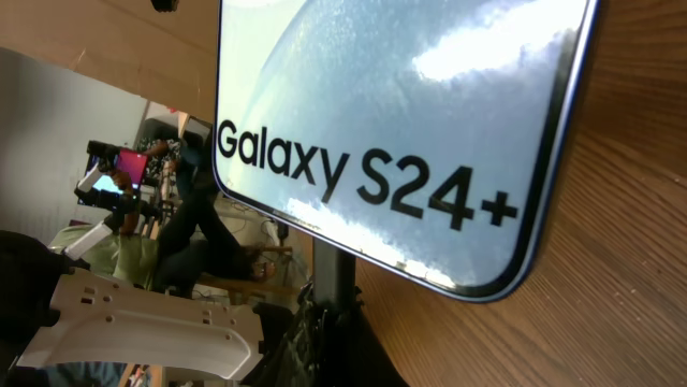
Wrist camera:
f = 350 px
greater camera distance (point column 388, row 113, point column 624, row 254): point column 624, row 254
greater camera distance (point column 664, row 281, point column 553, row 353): point column 553, row 353
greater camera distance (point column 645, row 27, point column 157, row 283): point column 157, row 283
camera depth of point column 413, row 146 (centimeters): 5.2
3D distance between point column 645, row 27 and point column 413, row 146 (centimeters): 37.7
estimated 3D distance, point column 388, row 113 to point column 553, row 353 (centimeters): 33.0
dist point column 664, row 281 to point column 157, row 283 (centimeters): 176.6
